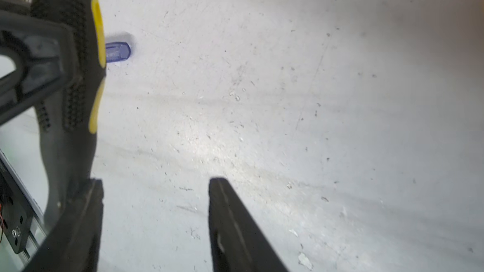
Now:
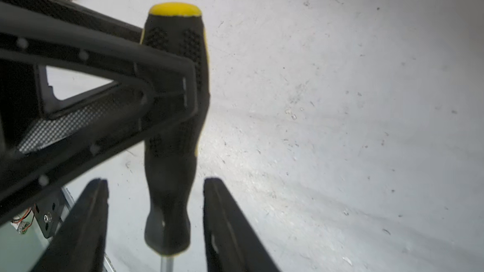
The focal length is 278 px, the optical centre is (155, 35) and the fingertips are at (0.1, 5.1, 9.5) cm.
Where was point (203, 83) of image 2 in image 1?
[89, 52]
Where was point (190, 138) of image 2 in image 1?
[82, 111]
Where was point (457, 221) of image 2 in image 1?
[384, 181]
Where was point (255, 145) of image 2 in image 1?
[205, 131]
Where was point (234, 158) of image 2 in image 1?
[187, 146]
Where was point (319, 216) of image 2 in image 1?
[266, 193]
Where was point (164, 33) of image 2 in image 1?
[44, 0]
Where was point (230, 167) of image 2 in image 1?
[184, 155]
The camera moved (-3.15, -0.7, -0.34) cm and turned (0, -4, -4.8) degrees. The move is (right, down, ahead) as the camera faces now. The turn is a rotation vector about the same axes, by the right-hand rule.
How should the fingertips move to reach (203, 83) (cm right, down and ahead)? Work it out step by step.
Match in image 1: (89, 52)
Lens distortion: small
With the camera's turn undone = (89, 52) rotated by (0, 4, 4.8) degrees = (108, 47)
Shift in x = 108 - 203 = -95 px
Pixels from centre = 108 - 155 = -47 px
Depth = (focal length × move right - pixels from centre × move ahead) / shift = (278 × (-3.15) - (-47) × (-0.34)) / (-95) = (-875.7 - 15.98) / (-95) = -891.68 / (-95) = 9.4 cm
Right of the camera = (x - centre x) × depth / focal length = (203 - 155) × 9.4 / 278 = 1.6 cm
Down from the camera = (y - centre y) × depth / focal length = (83 - 35) × 9.4 / 278 = 1.6 cm
Offset = (right, down, depth) - fingertips = (1.6, 1.6, 9.4) - (0.1, 5.1, 9.5) = (1.5, -3.5, -0.1) cm
Between the fingers? no
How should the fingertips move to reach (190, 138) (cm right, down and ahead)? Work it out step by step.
Match in image 1: (82, 111)
Lens distortion: small
With the camera's turn undone = (82, 111) rotated by (0, 4, 4.8) degrees = (96, 104)
Shift in x = 96 - 190 = -94 px
Pixels from centre = 96 - 155 = -59 px
Depth = (focal length × move right - pixels from centre × move ahead) / shift = (278 × (-3.15) - (-59) × (-0.34)) / (-94) = (-875.7 - 20.06) / (-94) = -895.76 / (-94) = 9.5 cm
Right of the camera ≈ 1.2 cm
Down from the camera ≈ 3.3 cm
Offset = (right, down, depth) - fingertips = (1.2, 3.3, 9.5) - (0.1, 5.1, 9.5) = (1.1, -1.8, 0.0) cm
Between the fingers? maybe
